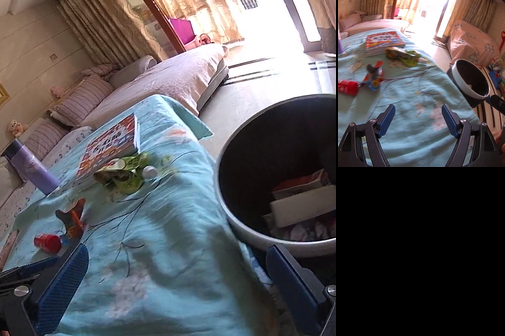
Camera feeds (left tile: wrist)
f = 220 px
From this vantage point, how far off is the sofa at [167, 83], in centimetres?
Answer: 135 cm
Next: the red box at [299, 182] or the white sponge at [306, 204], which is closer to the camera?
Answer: the white sponge
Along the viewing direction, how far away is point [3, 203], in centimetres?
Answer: 175 cm
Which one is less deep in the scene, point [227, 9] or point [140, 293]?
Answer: point [140, 293]
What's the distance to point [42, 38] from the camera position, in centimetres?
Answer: 220 cm
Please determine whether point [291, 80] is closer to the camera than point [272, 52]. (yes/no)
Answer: yes
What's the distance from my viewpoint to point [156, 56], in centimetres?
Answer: 229 cm
